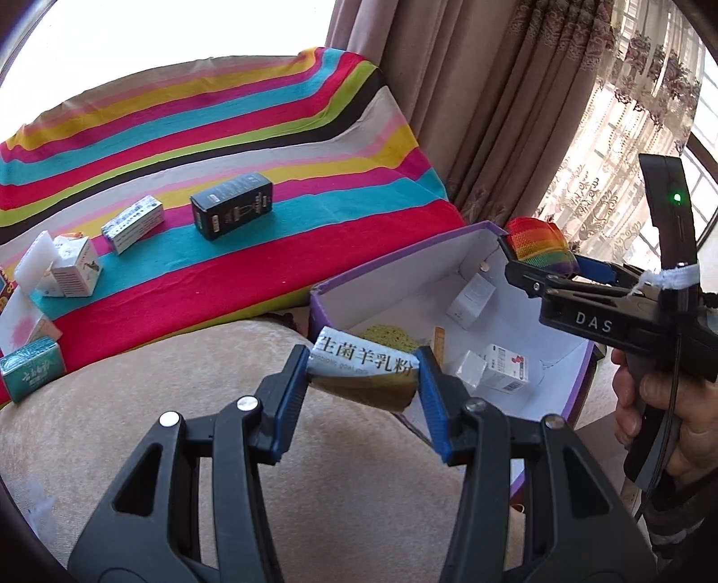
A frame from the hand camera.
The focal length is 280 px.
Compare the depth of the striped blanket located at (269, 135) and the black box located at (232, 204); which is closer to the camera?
I'd say the black box.
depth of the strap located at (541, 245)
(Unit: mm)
It's about 171 mm away.
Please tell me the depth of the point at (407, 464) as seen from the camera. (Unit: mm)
Roughly 112 mm from the viewpoint.
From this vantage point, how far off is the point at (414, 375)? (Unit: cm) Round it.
Depth: 10 cm.
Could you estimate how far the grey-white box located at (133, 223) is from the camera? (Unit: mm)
Its depth is about 201 mm.
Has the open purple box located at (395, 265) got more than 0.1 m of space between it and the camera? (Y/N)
Y.
